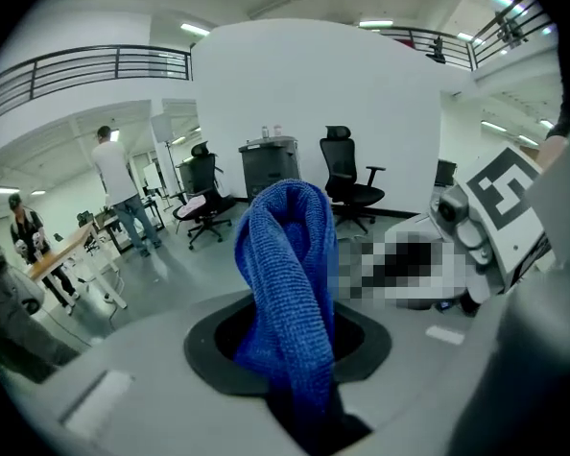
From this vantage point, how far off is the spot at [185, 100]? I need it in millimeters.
1962
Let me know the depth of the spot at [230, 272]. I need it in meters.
1.266
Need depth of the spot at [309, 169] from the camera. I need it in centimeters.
190.9
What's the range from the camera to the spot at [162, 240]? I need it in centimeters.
186.6
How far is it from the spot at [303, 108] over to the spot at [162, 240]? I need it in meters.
2.791
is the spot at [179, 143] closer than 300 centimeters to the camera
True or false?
false
